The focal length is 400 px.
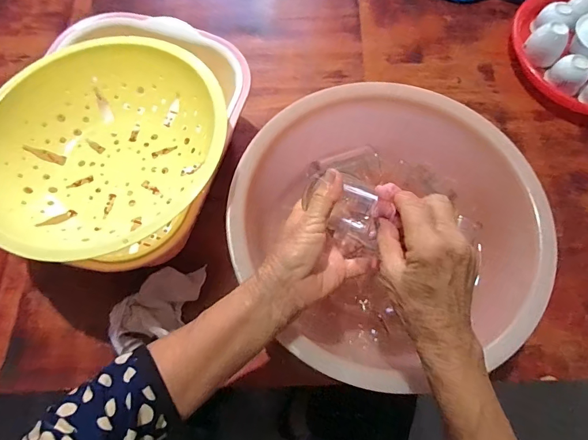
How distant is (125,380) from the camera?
0.980 ft

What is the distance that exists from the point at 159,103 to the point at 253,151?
0.437ft

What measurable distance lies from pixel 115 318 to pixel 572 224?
58.1 centimetres

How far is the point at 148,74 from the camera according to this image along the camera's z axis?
451 mm

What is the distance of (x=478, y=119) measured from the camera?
0.45 meters

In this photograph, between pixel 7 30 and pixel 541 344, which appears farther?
pixel 7 30

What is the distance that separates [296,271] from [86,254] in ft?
0.57

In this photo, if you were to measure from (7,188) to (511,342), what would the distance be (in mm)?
511

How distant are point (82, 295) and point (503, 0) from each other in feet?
2.59

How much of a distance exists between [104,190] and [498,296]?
1.433ft

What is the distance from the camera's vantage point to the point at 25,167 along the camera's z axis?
429mm

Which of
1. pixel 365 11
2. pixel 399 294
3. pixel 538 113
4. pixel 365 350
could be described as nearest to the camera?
pixel 399 294

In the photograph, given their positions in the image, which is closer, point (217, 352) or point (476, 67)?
point (217, 352)

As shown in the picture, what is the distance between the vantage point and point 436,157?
1.653 ft

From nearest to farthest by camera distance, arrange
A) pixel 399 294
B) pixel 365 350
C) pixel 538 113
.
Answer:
1. pixel 399 294
2. pixel 365 350
3. pixel 538 113

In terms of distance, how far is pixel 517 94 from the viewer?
59.6 cm

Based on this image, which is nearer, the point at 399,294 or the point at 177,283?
the point at 399,294

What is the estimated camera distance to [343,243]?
1.289 feet

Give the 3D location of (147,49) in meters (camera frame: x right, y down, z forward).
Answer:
(-0.160, -0.187, 0.434)

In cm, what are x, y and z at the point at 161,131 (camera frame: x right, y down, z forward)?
(-15.3, -10.3, 45.9)

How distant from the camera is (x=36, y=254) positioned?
326 millimetres

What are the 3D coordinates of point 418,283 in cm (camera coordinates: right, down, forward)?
(8.8, 4.5, 28.1)

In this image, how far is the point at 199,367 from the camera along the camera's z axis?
30.7cm
